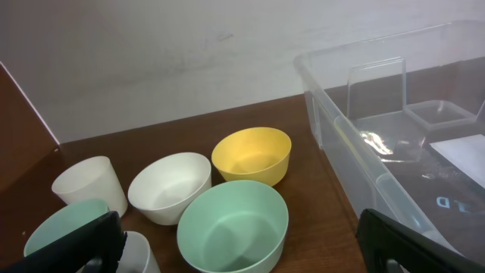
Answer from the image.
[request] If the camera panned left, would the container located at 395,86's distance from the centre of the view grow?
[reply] Yes
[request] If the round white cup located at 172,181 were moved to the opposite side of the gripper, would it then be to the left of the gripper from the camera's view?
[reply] No
